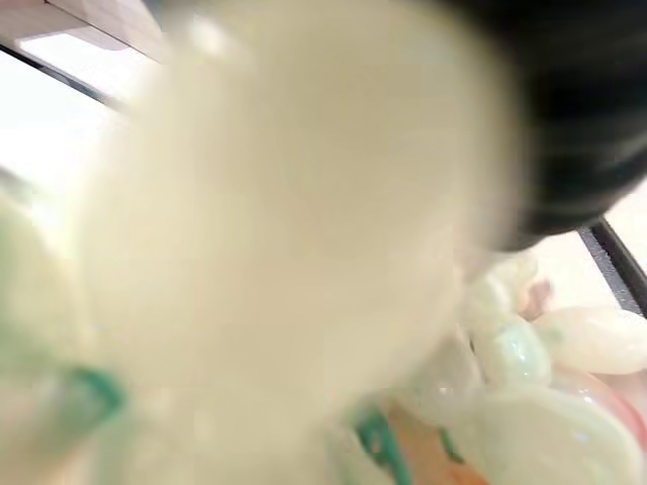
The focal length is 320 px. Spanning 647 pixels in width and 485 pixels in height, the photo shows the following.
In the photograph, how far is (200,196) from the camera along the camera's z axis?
6.6cm

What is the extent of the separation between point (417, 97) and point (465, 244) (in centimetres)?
3.2

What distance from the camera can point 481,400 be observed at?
2.12 inches

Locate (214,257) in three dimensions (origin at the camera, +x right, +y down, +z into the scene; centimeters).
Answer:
(-2.3, -0.1, 6.2)

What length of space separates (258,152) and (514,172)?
0.06 metres

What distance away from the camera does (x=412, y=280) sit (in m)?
0.06

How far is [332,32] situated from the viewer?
66mm

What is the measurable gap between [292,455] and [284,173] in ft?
0.16

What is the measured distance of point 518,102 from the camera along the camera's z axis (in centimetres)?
6.6

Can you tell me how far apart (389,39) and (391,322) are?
58 millimetres

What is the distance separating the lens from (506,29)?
6.6 centimetres

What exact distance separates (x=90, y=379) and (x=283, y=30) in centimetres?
7.5

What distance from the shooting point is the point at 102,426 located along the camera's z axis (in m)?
0.05

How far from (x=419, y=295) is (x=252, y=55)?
6.2cm

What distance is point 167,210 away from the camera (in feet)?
0.22

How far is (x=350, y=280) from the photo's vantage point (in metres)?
0.06

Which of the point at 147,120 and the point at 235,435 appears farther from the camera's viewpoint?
the point at 147,120

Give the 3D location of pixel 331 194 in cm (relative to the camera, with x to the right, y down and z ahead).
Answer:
(0.0, -1.3, 6.2)

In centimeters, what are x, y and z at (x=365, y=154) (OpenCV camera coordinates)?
(0.7, -2.2, 6.4)

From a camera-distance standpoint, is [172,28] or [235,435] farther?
[172,28]
